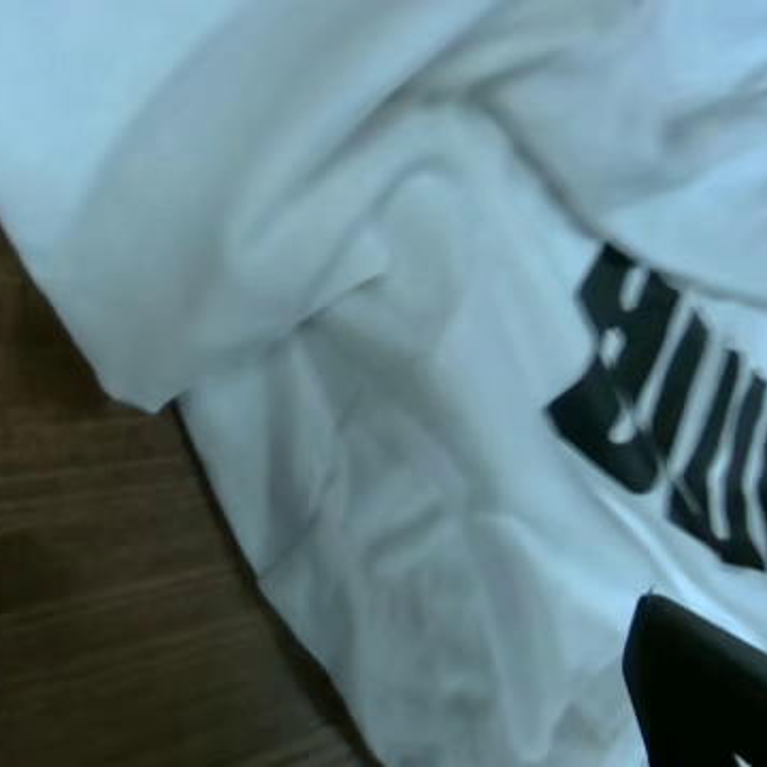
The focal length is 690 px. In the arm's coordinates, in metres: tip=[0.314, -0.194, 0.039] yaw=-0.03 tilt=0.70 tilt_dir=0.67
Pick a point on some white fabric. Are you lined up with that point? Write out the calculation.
White fabric: pixel (316, 188)
Going straight down, the gripper lands at: (157, 542)
Offset right in the picture: about 0.037 m
Offset up in the picture: about 0.077 m
Picture right, in the arm's axes = (cos(yaw), sin(yaw)) = (cos(-0.03), sin(-0.03)) = (1.000, -0.030)
Picture up, in the arm's axes = (-sin(yaw), cos(yaw)) = (0.030, 1.000)
Move = offset right * picture right + offset up * picture up = 0.037 * (1.000, -0.030) + 0.077 * (0.030, 1.000) = (0.039, 0.076) m
Goal = tip + move = (0.314, -0.194) + (0.039, 0.076) = (0.353, -0.118) m
Length of the move = sqrt(0.039^2 + 0.076^2) = 0.085 m
Lined up (within 0.02 m)? 0.085 >= 0.02, so no
